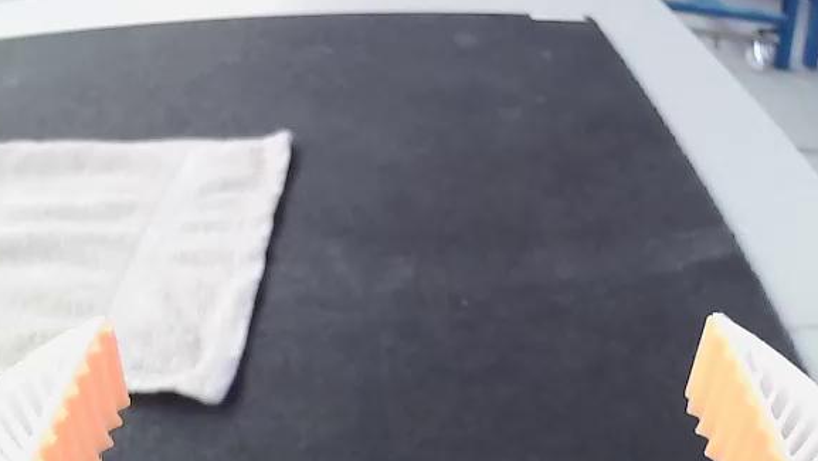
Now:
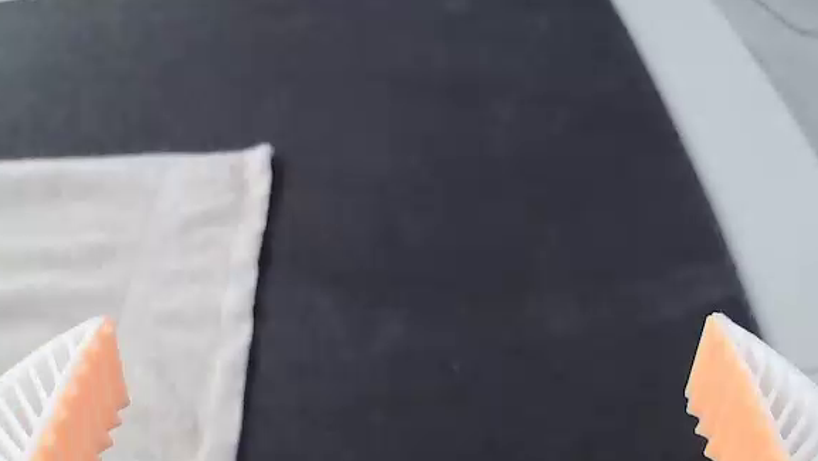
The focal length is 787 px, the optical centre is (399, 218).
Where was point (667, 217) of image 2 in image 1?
[666, 196]
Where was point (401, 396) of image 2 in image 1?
[407, 322]
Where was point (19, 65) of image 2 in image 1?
[50, 77]
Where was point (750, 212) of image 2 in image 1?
[748, 198]
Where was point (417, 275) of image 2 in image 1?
[425, 231]
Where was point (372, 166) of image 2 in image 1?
[384, 152]
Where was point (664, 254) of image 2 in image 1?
[664, 222]
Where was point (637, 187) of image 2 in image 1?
[637, 173]
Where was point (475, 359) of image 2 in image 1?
[481, 295]
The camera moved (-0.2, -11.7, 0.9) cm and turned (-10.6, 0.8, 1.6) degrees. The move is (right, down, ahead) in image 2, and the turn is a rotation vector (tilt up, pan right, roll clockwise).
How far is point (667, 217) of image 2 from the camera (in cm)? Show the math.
In image 1: (666, 196)
Lens distortion: too large to triangulate
Estimated depth ≈ 50.5 cm
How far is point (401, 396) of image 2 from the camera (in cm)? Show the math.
In image 1: (407, 322)
Lens distortion: small
Corrected for the turn = (407, 322) rotated by (10.6, -0.8, -1.6) degrees = (397, 176)
Disparity in y = 176 − 396 = -220 px
Pixels from centre = 176 − 218 = -42 px
Depth = (focal length × move down − pixels from centre × move ahead) ÷ disparity = (787 × (-11.7) − (-42) × 0.9) ÷ (-220) = (-9207.9 − (-37.8)) ÷ (-220) = -9170.1 ÷ (-220) = 41.7 cm
